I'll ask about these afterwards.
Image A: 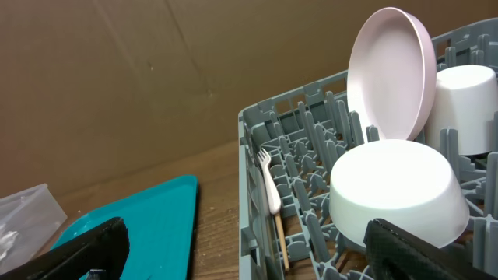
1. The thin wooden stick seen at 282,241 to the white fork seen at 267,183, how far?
~9.5 cm.
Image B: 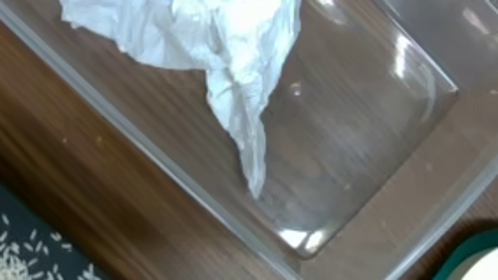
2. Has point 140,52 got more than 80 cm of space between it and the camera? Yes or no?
No.
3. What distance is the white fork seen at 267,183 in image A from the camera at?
~37.1 cm.
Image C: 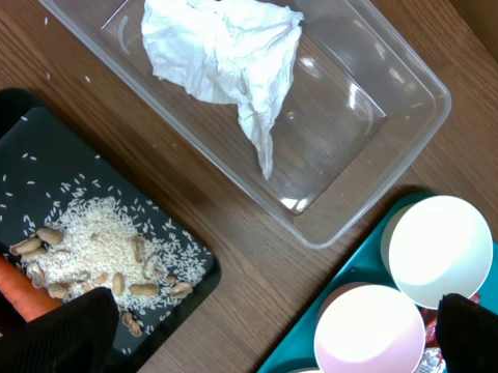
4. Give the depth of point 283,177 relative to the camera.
~37.4 cm.
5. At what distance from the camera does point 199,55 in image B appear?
~35.0 cm.
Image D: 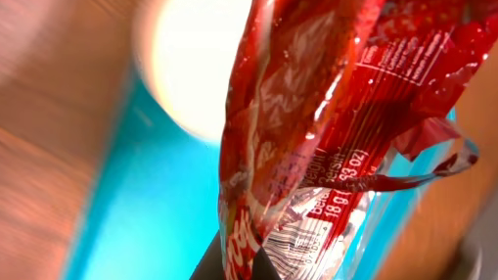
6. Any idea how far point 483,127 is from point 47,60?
~43.2 cm.
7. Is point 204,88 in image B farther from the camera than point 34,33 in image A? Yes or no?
No.
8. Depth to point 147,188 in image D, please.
~28.5 cm.
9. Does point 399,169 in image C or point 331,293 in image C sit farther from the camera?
Point 331,293 in image C.
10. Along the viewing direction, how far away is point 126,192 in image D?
~28.1 cm.
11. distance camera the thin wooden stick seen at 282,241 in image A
~29.3 cm.
